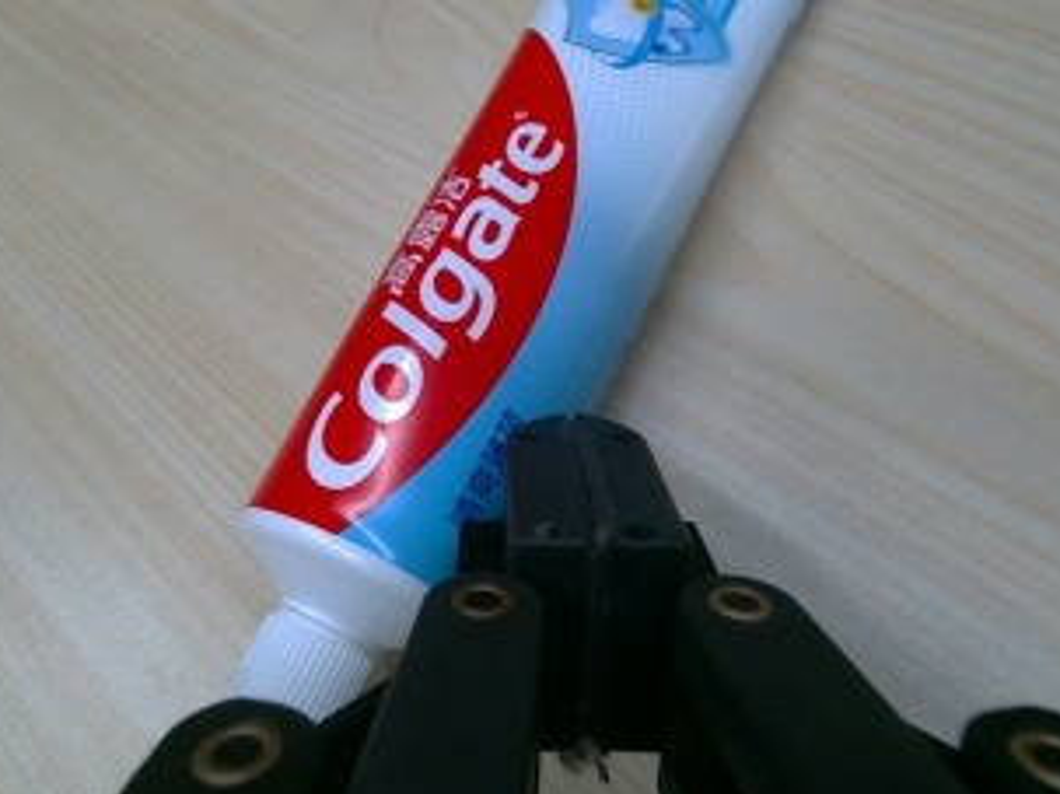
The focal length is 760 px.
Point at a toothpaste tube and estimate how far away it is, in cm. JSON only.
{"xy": [491, 334], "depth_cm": 11.6}
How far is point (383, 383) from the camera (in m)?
0.113
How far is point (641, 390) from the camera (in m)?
0.138
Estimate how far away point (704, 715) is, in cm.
6.1
